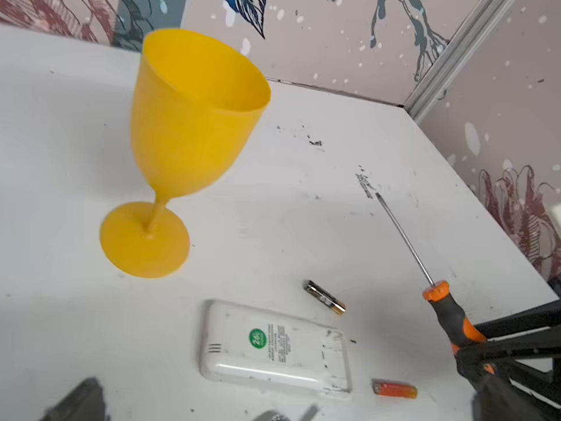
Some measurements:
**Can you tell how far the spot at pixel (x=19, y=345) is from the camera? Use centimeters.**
about 25.7 cm

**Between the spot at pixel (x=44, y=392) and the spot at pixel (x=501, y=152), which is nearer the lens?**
the spot at pixel (x=44, y=392)

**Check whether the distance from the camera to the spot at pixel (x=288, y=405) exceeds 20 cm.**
yes

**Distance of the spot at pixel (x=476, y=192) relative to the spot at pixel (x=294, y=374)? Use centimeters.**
about 64.1 cm

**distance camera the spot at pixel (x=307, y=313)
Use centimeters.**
about 37.6 cm

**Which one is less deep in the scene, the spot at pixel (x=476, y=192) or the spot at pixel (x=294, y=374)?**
the spot at pixel (x=294, y=374)

